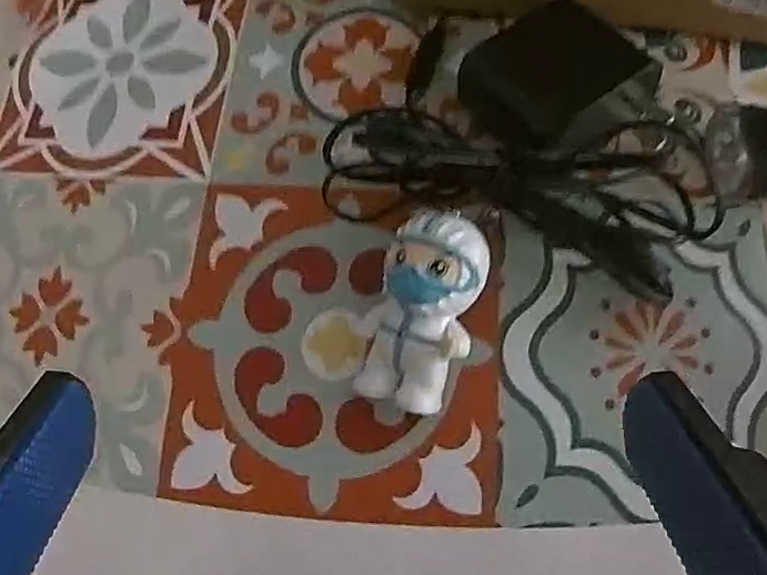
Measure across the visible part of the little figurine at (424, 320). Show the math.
Actual span ~ 5.2 cm
Endpoints: (401, 407), (453, 212)
Apparent span = sqrt((453 - 401)**2 + (407 - 212)**2) = 202 px
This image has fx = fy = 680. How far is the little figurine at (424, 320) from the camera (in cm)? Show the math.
Depth = focal length * actual span / apparent span = 680 * 5.2 / 202 = 17.5 cm
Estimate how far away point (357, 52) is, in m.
0.243
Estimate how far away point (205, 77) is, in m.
0.242
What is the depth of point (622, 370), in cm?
18.3
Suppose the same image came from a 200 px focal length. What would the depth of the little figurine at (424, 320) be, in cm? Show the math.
Depth = focal length * actual span / apparent span = 200 * 5.2 / 202 = 5.1 cm
